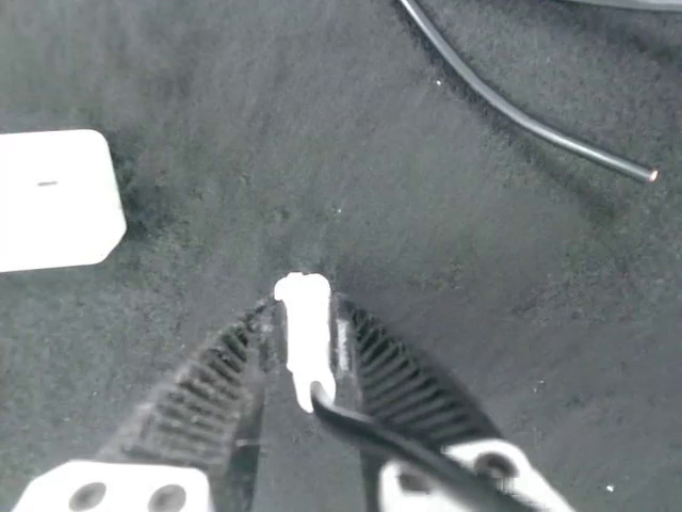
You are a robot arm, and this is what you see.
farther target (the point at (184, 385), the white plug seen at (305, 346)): the white plug seen at (305, 346)
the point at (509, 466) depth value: 7.7 centimeters
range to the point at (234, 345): 11.0 centimeters
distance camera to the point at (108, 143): 12.6 centimeters
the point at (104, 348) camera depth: 14.2 centimeters
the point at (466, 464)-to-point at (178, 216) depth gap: 5.6 centimeters
